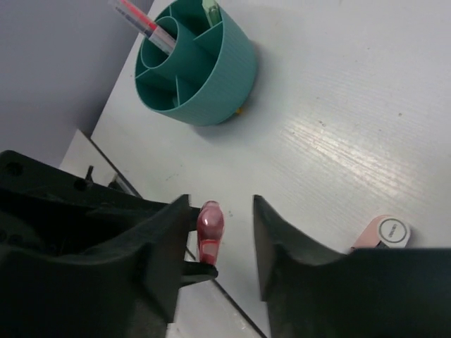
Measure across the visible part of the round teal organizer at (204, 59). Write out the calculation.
Actual size ≈ 14.1 cm
Opposite edges: (143, 41), (251, 86)
Size in the image = √((251 − 143)² + (86 − 41)²) = 117 px
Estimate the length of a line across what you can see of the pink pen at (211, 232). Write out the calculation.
Actual size ≈ 1.2 cm
Opposite edges: (197, 232), (223, 232)
Size in the image = 223 − 197 = 26 px
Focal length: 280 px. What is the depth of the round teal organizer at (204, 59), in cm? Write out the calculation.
Distance from the camera = focal length × actual size / size in the image = 280 × 14.1 / 117 = 33.7 cm
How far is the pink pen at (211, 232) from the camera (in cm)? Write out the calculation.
Distance from the camera = focal length × actual size / size in the image = 280 × 1.2 / 26 = 12.9 cm
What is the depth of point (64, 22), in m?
0.50
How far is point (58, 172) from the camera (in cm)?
15.3
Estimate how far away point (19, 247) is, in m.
0.13
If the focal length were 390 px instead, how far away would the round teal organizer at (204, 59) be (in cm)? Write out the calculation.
Distance from the camera = focal length × actual size / size in the image = 390 × 14.1 / 117 = 47.0 cm
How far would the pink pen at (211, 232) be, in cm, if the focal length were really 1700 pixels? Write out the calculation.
Distance from the camera = focal length × actual size / size in the image = 1700 × 1.2 / 26 = 78.5 cm
